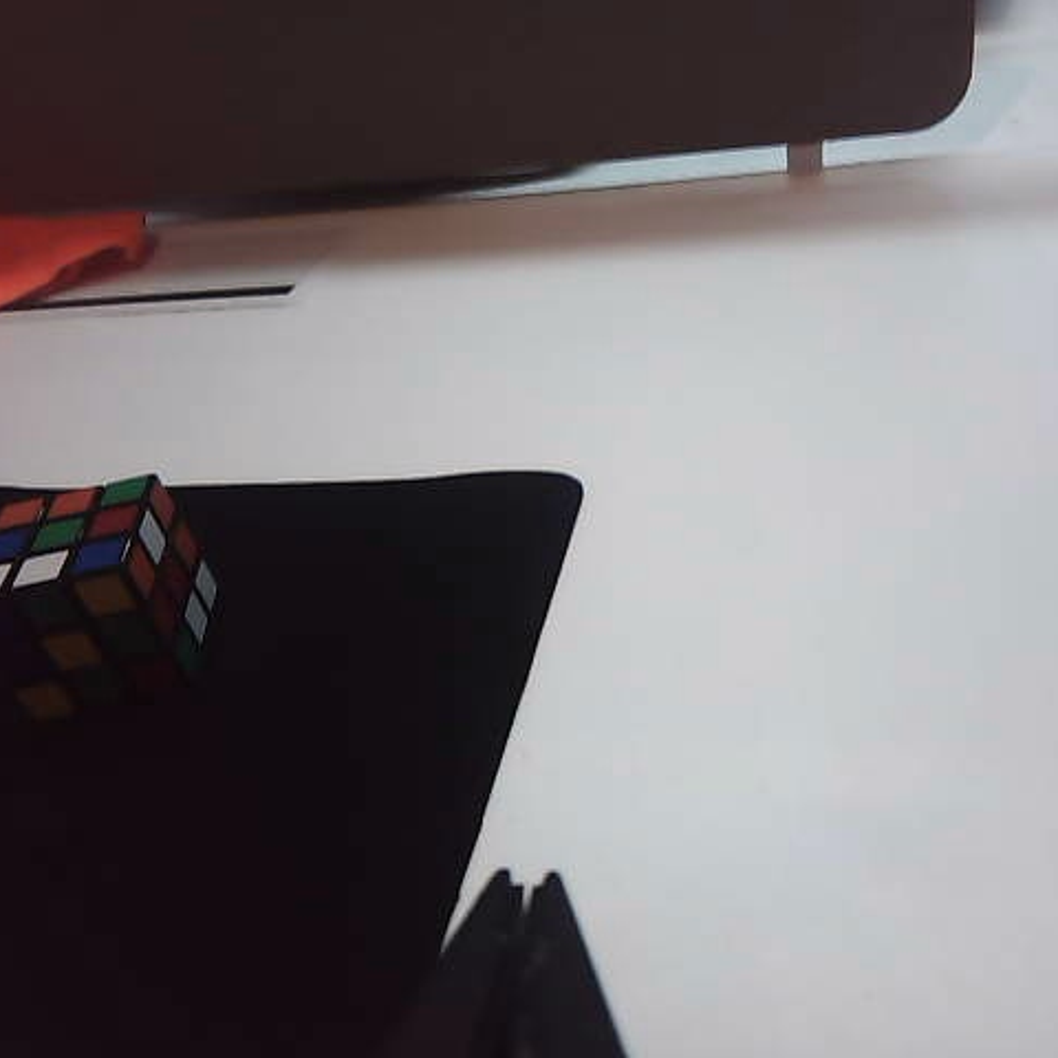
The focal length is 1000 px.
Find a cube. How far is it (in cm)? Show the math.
Position in the image: (87, 589)
Edges: (61, 495), (114, 700)
Span in the image = sqrt((114 - 61)**2 + (700 - 495)**2) = 212 px
Physical span ~ 7.6 cm
Distance = focal length * physical span / span in the image = 1000 * 7.6 / 212 = 35.8 cm
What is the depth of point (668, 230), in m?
0.63
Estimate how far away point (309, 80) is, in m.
0.68
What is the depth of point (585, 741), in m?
0.32
